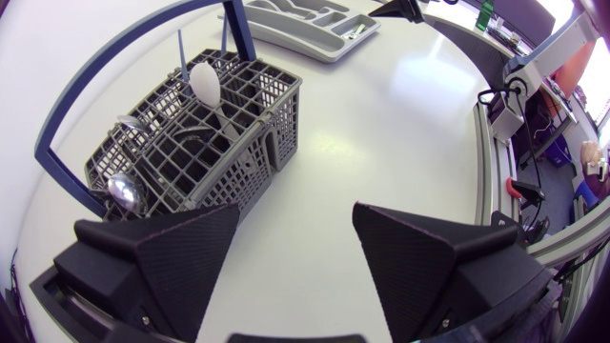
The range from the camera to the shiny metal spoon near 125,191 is 12 cm.
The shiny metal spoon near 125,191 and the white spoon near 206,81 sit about 11 cm from each other.
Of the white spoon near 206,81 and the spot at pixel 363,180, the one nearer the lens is the white spoon near 206,81.
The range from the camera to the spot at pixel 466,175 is 27 cm.
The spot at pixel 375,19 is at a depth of 49 cm.
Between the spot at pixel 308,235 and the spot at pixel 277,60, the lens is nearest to the spot at pixel 308,235.
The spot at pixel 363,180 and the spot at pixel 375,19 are 49 cm apart.
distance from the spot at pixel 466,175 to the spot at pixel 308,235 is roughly 28 cm
